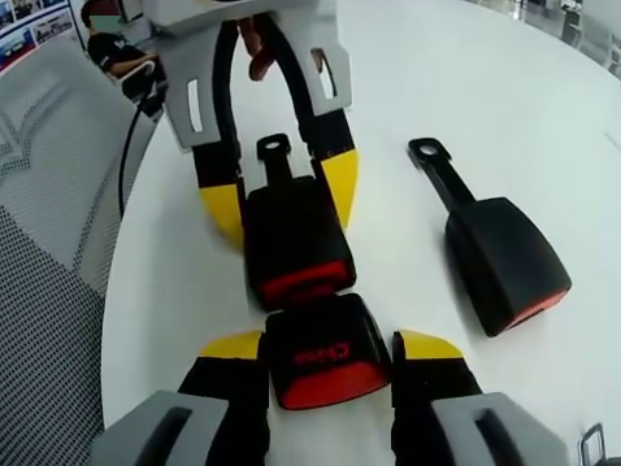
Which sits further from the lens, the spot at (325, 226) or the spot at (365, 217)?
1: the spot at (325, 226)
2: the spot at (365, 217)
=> 2: the spot at (365, 217)
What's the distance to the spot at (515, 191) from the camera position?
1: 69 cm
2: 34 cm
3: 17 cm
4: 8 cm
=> 3: 17 cm
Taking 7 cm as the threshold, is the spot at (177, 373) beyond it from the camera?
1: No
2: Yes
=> 2: Yes
